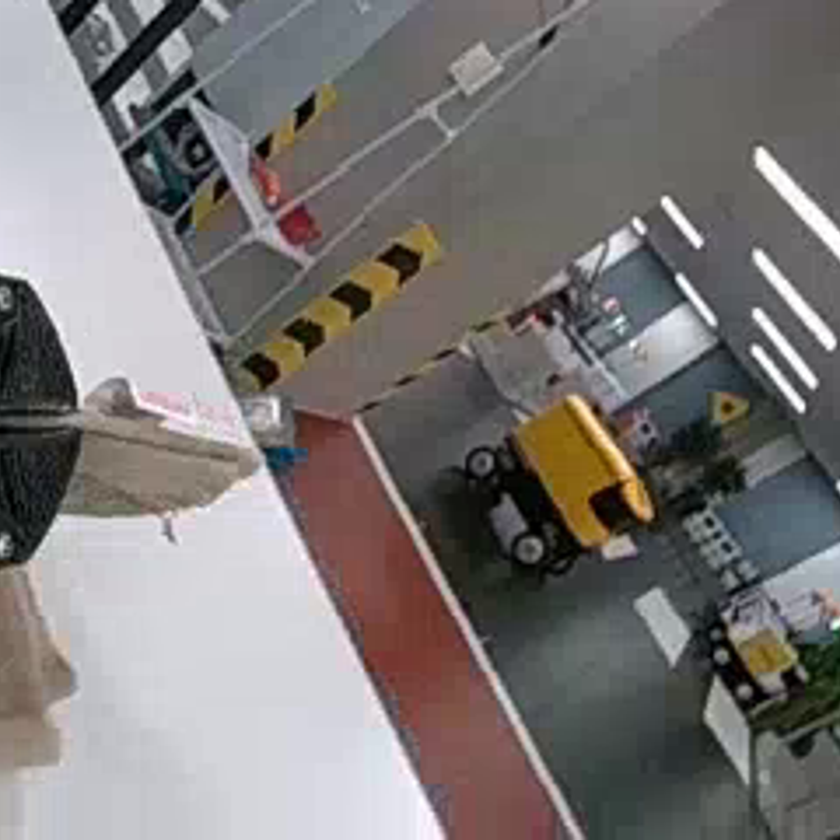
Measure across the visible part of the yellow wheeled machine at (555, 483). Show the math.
Actual size: about 72.3 cm
Endpoints: (525, 426), (591, 549)
Size in the image = sqrt((591 - 525)^2 + (549 - 426)^2) = 140 px
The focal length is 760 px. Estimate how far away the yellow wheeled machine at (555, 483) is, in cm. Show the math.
Depth = focal length * actual size / size in the image = 760 * 72.3 / 140 = 392.5 cm
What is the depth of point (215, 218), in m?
2.600
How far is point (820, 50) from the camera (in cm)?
228.3
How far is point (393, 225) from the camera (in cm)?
228.5
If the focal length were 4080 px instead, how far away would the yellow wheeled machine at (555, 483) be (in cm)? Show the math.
Depth = focal length * actual size / size in the image = 4080 * 72.3 / 140 = 2107.0 cm
